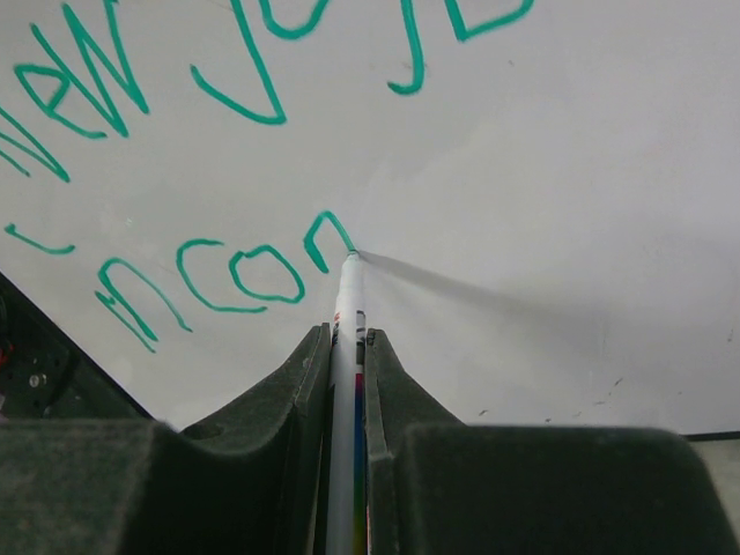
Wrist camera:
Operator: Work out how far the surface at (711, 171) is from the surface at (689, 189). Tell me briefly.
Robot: About 0.3 inches.
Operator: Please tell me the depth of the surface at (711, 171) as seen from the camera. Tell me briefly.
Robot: Approximately 6.1 inches.
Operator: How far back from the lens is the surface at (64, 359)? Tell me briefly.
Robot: Around 15.9 inches.
